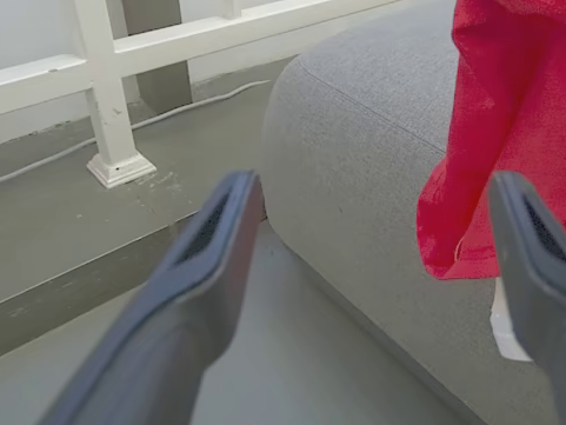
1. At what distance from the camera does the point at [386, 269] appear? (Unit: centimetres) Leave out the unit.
52.4
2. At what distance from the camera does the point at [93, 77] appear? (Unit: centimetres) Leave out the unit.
74.7
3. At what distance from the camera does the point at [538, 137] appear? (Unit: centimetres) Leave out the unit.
23.2
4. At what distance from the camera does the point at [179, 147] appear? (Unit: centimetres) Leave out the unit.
90.6
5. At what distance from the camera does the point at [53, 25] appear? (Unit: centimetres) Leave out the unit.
93.0
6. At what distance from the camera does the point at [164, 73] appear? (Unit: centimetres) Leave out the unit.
100.7
